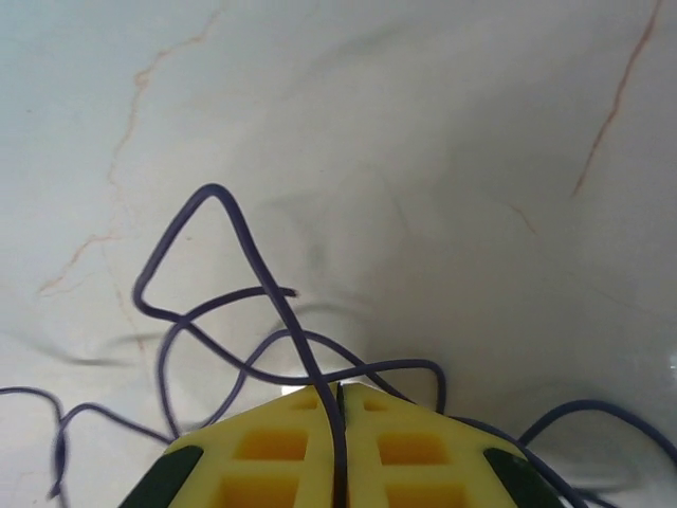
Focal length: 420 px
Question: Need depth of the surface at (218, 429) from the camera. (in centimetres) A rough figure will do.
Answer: 7cm

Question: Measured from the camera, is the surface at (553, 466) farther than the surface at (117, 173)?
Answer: no

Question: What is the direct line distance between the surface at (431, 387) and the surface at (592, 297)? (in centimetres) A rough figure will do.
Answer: 4cm

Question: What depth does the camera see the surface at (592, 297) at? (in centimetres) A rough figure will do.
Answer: 8cm

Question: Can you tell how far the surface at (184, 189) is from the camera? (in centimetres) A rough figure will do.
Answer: 11cm

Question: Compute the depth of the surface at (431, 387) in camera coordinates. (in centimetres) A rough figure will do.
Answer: 9cm

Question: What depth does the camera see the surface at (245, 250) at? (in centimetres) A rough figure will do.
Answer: 10cm

